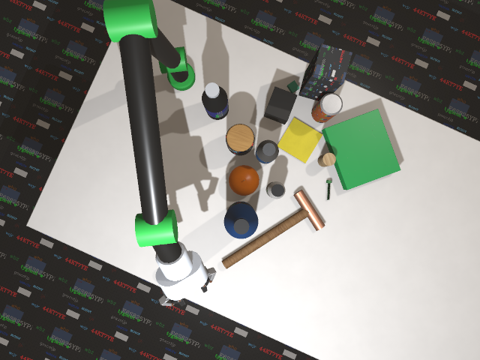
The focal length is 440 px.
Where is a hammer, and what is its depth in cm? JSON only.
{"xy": [279, 229], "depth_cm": 112.9}
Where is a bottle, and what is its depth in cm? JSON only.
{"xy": [215, 101], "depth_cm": 97.9}
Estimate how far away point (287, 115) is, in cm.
109.0
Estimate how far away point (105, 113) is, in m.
1.157
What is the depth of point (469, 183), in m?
1.157
